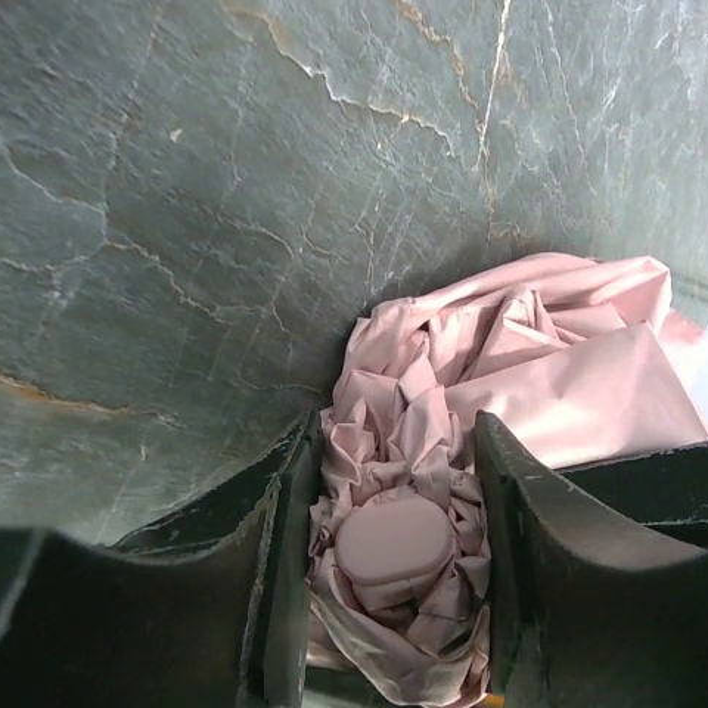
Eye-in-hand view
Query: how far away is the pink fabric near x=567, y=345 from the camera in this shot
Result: 18.1 cm
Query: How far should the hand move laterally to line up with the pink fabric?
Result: right 5.2 cm
